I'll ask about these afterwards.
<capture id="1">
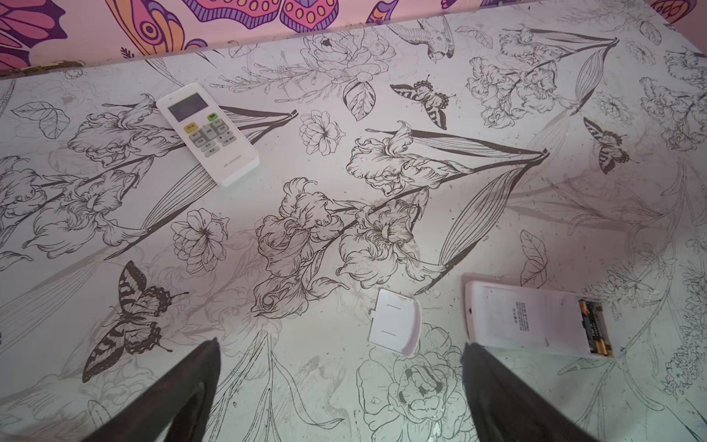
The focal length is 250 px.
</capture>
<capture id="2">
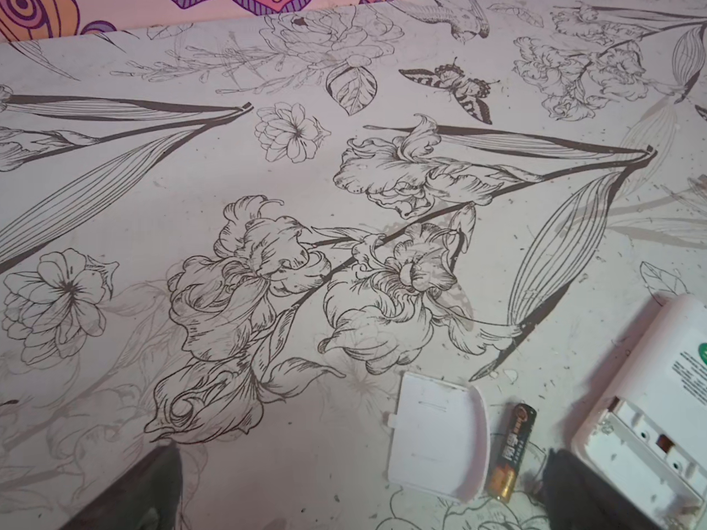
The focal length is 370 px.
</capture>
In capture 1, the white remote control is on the left.
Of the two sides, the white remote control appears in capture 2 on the right.
